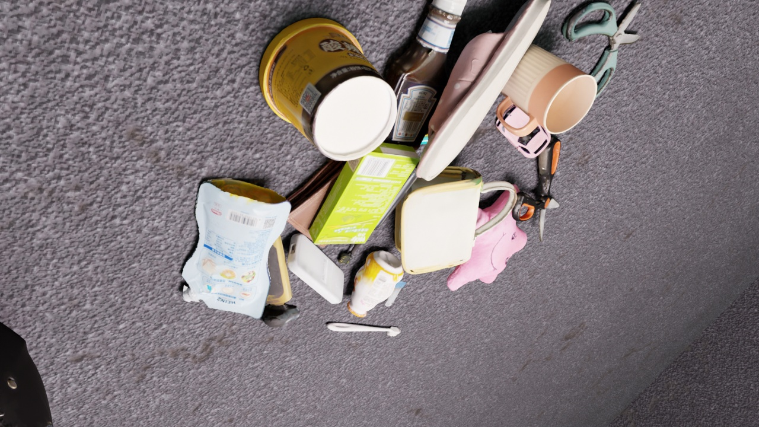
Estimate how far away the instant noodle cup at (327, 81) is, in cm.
56.0
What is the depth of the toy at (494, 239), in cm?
92.6
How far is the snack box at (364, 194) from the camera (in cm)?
68.7
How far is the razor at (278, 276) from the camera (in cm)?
73.4
